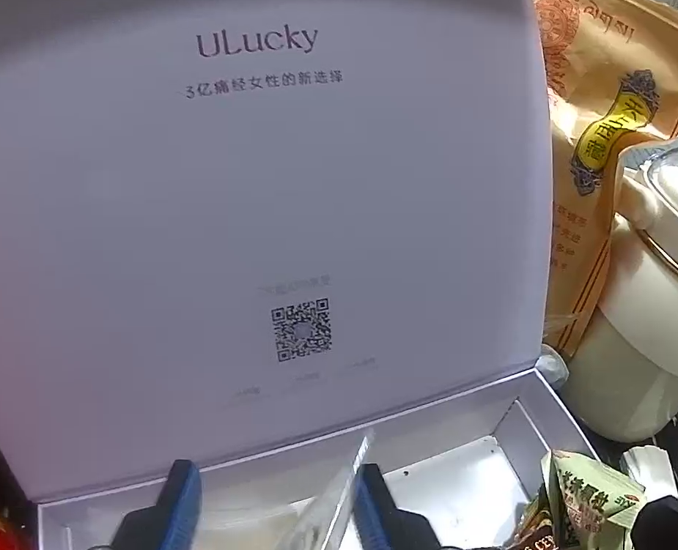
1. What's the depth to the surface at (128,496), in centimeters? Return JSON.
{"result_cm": 13.3}
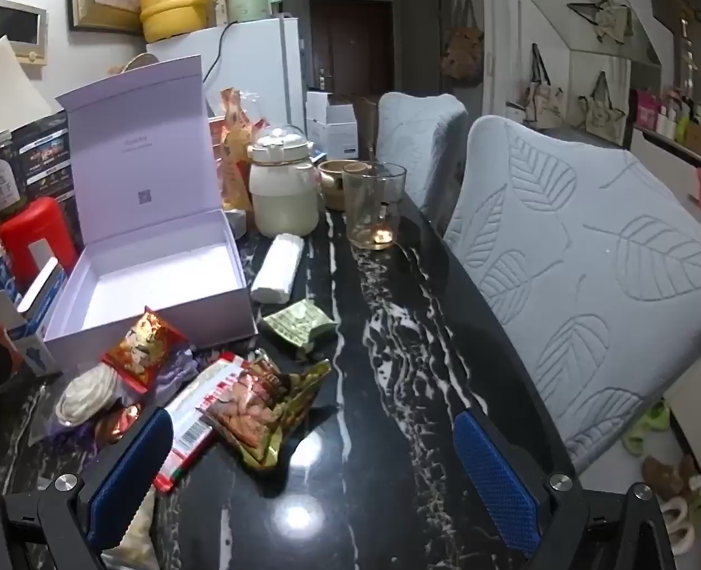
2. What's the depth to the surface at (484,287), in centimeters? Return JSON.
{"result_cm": 45.6}
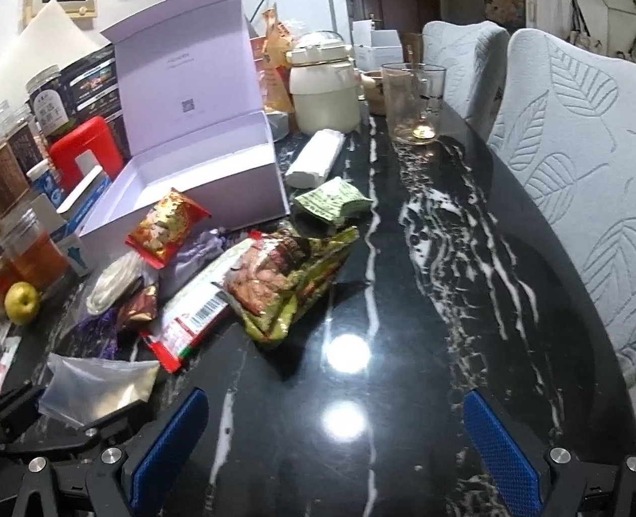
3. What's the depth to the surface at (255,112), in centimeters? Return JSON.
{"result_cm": 42.4}
